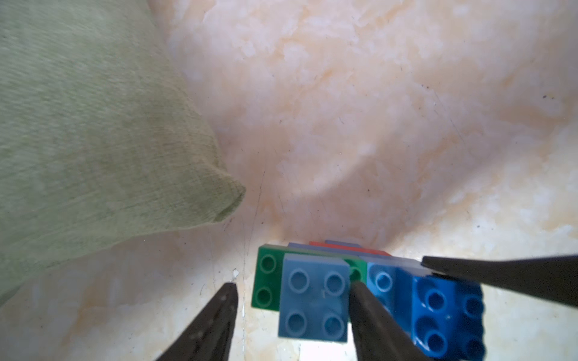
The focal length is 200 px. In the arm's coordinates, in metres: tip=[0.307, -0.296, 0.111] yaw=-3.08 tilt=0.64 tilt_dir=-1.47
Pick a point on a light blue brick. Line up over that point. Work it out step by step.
Light blue brick: at (313, 299)
Where the gripper would land: (292, 293)
Error right in the image ≈ 0.010 m
Error up in the image ≈ -0.001 m
Image right, in the arm's axes = (cos(yaw), sin(yaw)) = (cos(-3.08), sin(-3.08)) = (-0.998, -0.062)
Image up, in the arm's axes = (-sin(yaw), cos(yaw)) = (0.062, -0.998)
Move = error right × image right + error up × image up = 0.010 × (-0.998, -0.062) + (-0.001) × (0.062, -0.998) = (-0.010, 0.000) m
Goal = tip + move = (0.307, -0.296) + (-0.010, 0.000) = (0.297, -0.296) m
Distance to move = √((-0.010)² + 0.000²) = 0.010 m
Already lined up (within 0.02 m)? 0.010 < 0.02, so yes
